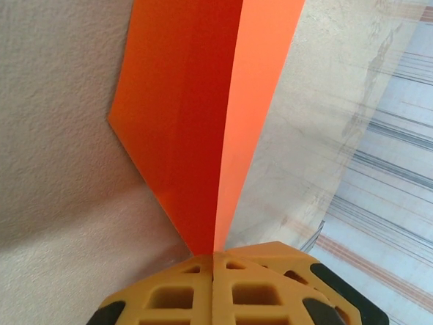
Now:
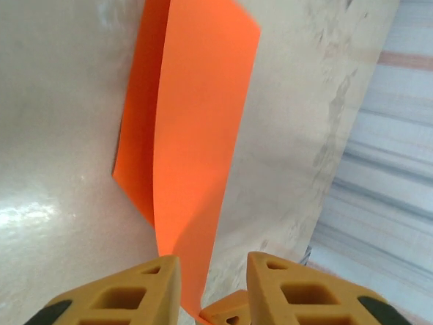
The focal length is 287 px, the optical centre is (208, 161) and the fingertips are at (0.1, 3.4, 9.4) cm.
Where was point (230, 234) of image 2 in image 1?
[253, 211]
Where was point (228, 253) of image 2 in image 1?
[249, 232]
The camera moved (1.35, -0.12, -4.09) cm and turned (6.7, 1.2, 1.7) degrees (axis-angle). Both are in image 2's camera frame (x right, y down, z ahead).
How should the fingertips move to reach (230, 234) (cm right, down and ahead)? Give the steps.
Same point in image 1: (253, 211)
Lens distortion: small
With the camera's turn undone = (253, 211) rotated by (-6.7, -1.2, -1.7) degrees = (250, 245)
Shift in x = 250 − 230 = 20 px
Pixels from centre = 250 − 208 = 42 px
Depth = (focal length × move right − pixels from centre × move ahead) / shift = (287 × 1.35 − 42 × (-4.09)) / 20 = (387.45 − (-171.78)) / 20 = 559.23 / 20 = 28.0 cm
Right of the camera = (x − centre x) × depth / focal length = (230 − 208) × 28.0 / 287 = 2.1 cm
Down from the camera = (y − centre y) × depth / focal length = (234 − 161) × 28.0 / 287 = 7.1 cm
Offset = (right, down, depth) − fingertips = (2.1, 7.1, 28.0) − (0.1, 3.4, 9.4) = (2.0, 3.7, 18.6) cm
Is that point where the fingertips would close? no
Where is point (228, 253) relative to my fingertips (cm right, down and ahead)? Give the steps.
Same point in image 1: (249, 232)
Lens distortion: small
With the camera's turn undone = (249, 232) rotated by (-6.7, -1.2, -1.7) degrees = (247, 267)
Shift in x = 247 − 228 = 19 px
Pixels from centre = 247 − 208 = 39 px
Depth = (focal length × move right − pixels from centre × move ahead) / shift = (287 × 1.35 − 39 × (-4.09)) / 19 = (387.45 − (-159.51)) / 19 = 546.96 / 19 = 28.8 cm
Right of the camera = (x − centre x) × depth / focal length = (228 − 208) × 28.8 / 287 = 2.0 cm
Down from the camera = (y − centre y) × depth / focal length = (253 − 161) × 28.8 / 287 = 9.2 cm
Offset = (right, down, depth) − fingertips = (2.0, 9.2, 28.8) − (0.1, 3.4, 9.4) = (1.9, 5.8, 19.4) cm
Is that point where the fingertips would close? no
